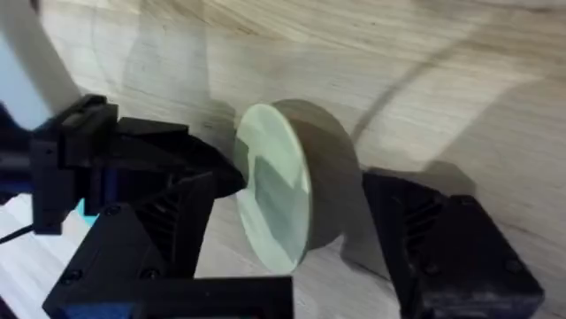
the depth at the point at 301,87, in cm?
23.2 centimeters

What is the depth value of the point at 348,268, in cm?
22.9 centimeters

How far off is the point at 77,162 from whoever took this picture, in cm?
18.0 centimeters

